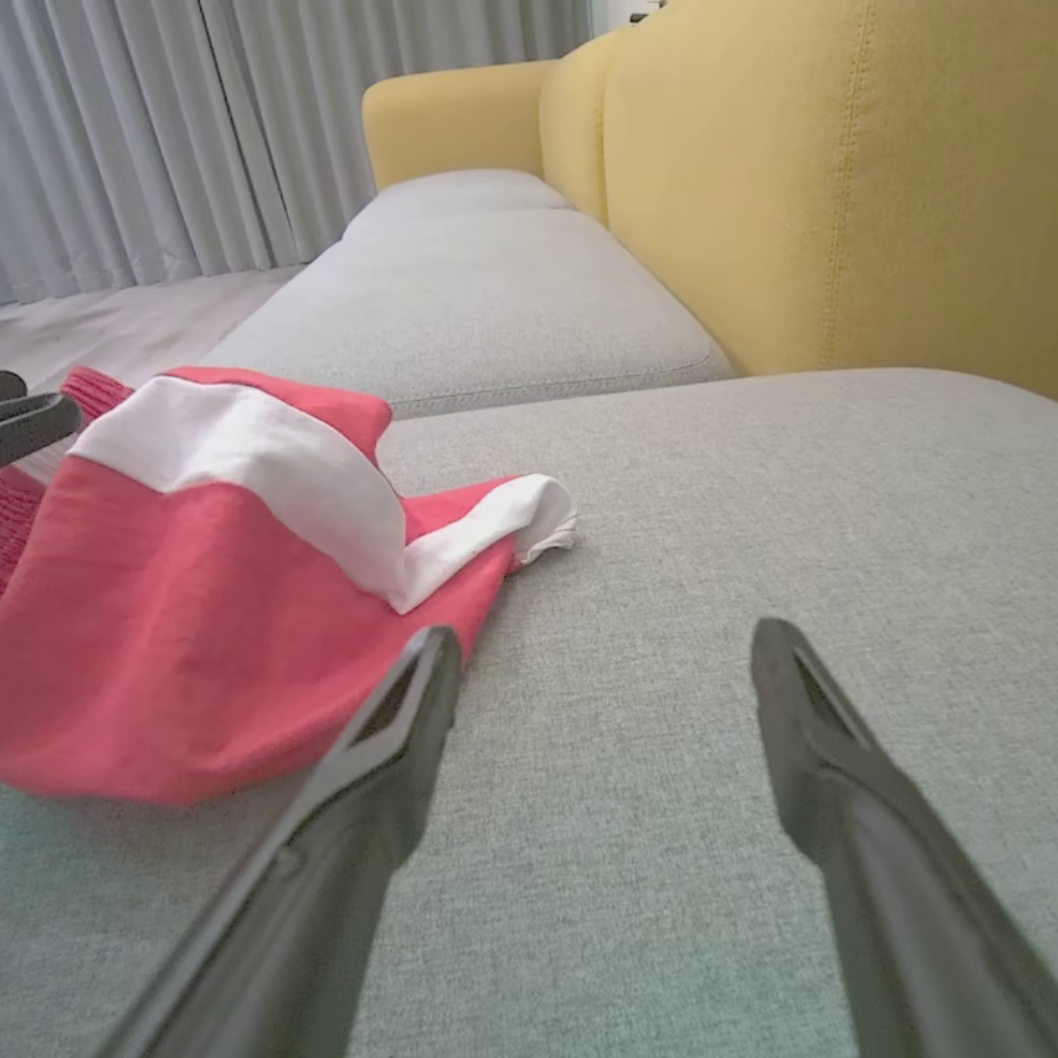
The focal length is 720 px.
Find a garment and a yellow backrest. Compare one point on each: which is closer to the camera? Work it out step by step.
Garment: at (165, 597), depth ≈ 19.2 cm
Yellow backrest: at (877, 163), depth ≈ 55.3 cm
Comparison: 19.2 < 55.3
Closer: garment
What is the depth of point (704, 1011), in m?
0.16
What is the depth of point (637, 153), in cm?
119.7
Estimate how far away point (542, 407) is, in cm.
47.7
